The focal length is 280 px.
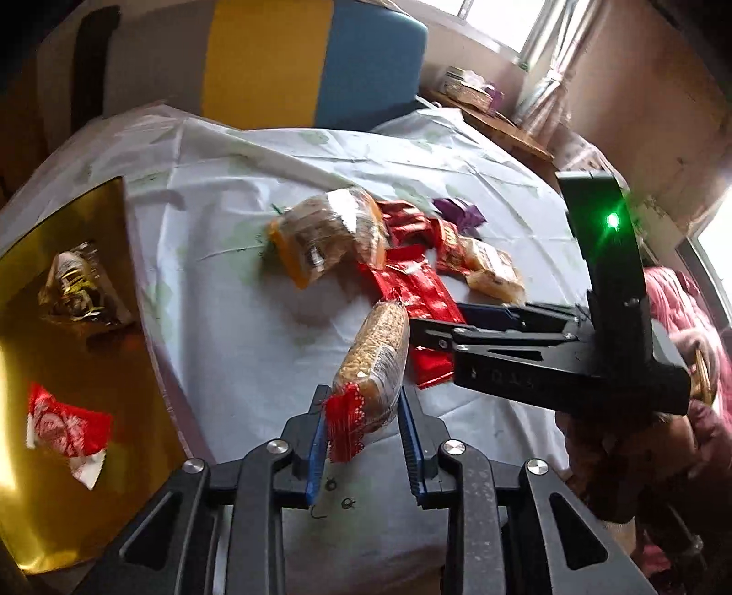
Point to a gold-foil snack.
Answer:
(80, 289)

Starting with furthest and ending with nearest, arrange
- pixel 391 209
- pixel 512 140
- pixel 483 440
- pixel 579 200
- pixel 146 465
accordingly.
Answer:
1. pixel 512 140
2. pixel 391 209
3. pixel 483 440
4. pixel 146 465
5. pixel 579 200

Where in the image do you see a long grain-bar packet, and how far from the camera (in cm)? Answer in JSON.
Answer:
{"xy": [376, 355], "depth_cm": 11.8}

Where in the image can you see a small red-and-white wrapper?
(64, 426)

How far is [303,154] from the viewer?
0.318 m

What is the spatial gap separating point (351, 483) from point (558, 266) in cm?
41.5

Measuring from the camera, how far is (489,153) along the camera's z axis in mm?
601

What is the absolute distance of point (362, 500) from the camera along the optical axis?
13.5 cm

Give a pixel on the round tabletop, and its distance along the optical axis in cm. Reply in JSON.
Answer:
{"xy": [256, 330], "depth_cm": 17.7}

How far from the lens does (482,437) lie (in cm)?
17.4

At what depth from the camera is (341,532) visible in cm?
12.2

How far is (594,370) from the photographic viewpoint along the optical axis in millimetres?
84

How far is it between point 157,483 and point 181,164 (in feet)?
1.096

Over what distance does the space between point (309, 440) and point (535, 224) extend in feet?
1.659

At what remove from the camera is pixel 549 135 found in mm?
1107

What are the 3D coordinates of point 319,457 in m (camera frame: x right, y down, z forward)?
(-0.014, 0.043, 0.080)

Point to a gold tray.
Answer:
[55, 499]

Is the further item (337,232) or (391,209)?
(391,209)

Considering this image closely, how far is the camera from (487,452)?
6.64 inches

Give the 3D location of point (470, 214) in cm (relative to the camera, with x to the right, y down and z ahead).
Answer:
(12.8, -12.5, 30.0)

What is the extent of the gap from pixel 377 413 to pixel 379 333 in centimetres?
4.0
